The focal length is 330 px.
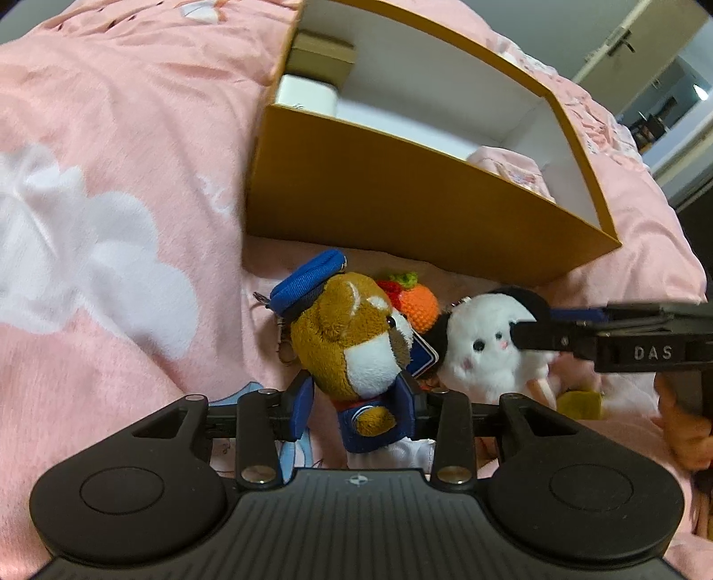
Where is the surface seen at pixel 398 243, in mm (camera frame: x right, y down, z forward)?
(29, -40, 239)

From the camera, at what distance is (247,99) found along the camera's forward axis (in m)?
0.23

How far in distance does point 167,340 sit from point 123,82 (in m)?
0.17

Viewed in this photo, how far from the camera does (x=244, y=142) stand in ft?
0.64

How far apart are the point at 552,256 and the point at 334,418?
0.732 ft

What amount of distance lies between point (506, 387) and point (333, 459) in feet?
0.39

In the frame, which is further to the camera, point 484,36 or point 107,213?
point 484,36

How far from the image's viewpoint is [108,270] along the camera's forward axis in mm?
113

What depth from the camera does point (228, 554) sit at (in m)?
0.04

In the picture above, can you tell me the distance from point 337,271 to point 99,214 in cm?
11.9

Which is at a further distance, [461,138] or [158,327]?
[461,138]

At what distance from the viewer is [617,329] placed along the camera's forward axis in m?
0.13

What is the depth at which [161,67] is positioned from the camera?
0.18m

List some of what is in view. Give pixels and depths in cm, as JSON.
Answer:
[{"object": "pink bedding", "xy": [112, 312], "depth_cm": 11.1}, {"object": "red panda", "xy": [351, 348], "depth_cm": 13.9}]

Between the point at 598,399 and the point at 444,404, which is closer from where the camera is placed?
the point at 444,404

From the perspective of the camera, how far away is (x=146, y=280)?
4.81 inches

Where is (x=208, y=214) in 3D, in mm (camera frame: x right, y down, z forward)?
(-75, -42, 153)

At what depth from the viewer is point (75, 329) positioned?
93 mm
